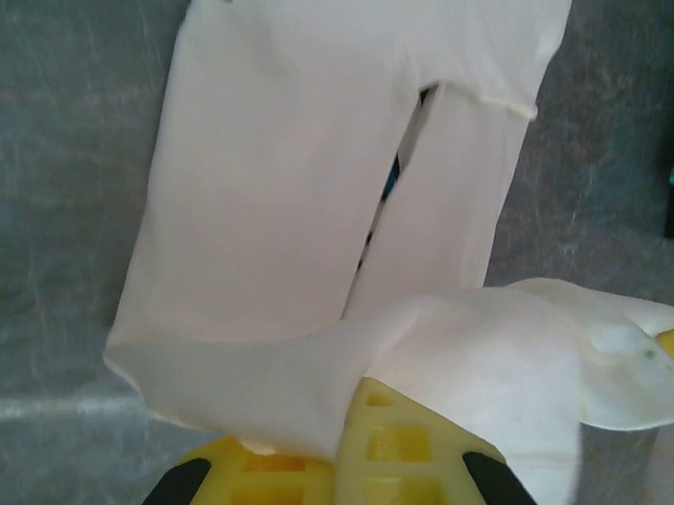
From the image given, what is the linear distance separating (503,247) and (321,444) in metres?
0.30

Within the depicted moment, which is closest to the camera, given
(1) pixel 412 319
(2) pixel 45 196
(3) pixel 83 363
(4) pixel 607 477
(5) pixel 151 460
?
(1) pixel 412 319

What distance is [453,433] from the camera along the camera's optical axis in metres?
0.07

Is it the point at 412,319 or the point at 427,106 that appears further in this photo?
the point at 427,106

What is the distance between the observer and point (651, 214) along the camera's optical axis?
1.446 ft

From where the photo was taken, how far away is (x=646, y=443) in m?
0.57

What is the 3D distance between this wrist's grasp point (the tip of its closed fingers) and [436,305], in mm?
39

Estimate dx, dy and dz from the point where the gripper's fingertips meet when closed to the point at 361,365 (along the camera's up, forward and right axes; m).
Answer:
(0.010, -0.002, 0.005)

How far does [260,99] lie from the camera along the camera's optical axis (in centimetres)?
21.1

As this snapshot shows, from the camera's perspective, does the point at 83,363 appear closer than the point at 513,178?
Yes

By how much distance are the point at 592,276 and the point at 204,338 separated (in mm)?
376

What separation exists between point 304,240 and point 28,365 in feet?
0.47

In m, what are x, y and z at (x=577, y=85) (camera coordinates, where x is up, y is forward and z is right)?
(0.137, 0.335, 0.201)

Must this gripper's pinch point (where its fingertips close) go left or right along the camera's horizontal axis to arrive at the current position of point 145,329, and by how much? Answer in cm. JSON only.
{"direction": "left", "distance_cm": 9.3}

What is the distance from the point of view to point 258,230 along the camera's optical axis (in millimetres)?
225

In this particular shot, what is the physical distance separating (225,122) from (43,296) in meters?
0.12

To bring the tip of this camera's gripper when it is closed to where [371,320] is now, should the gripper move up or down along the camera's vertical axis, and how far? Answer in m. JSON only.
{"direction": "up", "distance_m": 0.019}

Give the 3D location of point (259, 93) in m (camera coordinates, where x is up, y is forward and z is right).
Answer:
(0.082, 0.210, -0.037)

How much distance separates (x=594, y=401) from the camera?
0.14 metres

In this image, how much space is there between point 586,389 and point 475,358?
0.06m

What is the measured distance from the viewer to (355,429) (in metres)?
0.07

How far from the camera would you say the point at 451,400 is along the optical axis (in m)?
0.11

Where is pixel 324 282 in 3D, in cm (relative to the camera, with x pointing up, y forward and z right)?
(-1.8, 25.3, -0.4)

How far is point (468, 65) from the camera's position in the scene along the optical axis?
0.27 metres

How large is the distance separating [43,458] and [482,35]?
34.9 centimetres

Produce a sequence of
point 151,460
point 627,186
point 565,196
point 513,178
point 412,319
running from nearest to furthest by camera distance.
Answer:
1. point 412,319
2. point 151,460
3. point 513,178
4. point 565,196
5. point 627,186

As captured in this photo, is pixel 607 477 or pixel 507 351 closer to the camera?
pixel 507 351
